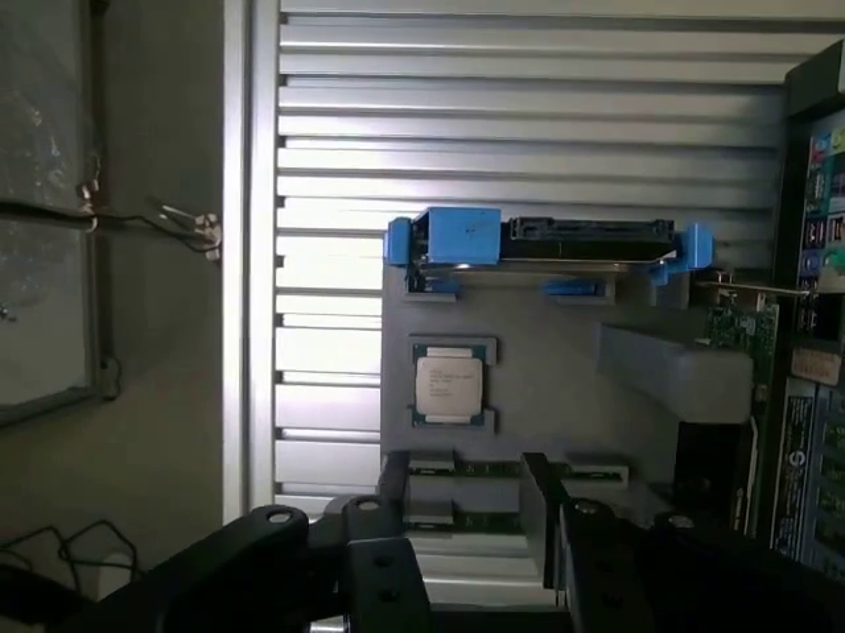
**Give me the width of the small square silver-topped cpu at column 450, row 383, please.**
Approximately 4.2 cm.

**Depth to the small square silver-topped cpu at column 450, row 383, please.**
Approximately 33.4 cm.

